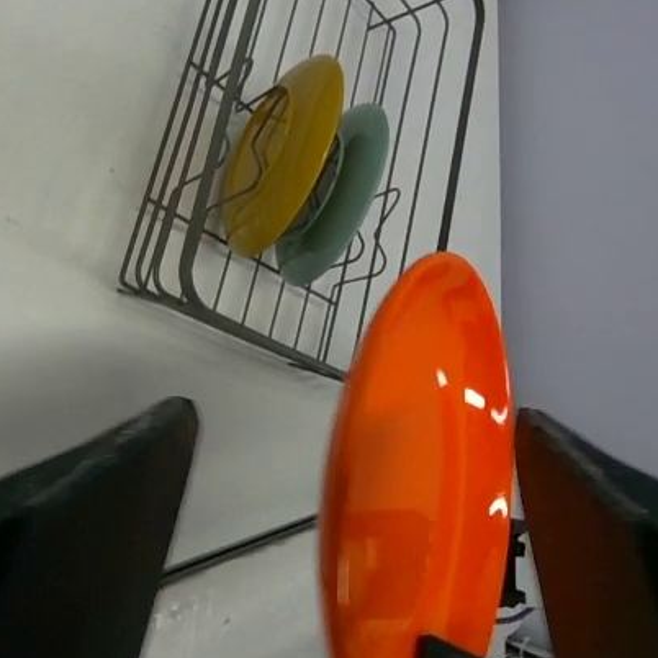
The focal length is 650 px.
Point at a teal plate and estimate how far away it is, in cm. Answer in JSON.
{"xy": [305, 254], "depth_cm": 45.5}
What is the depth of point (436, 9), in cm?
76.8
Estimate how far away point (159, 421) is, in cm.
12.7
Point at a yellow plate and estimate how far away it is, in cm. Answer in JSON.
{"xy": [280, 153], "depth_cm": 40.6}
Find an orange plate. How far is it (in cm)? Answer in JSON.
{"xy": [414, 518], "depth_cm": 21.1}
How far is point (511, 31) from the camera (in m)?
0.934
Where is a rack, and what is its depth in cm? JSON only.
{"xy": [396, 10], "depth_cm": 69.5}
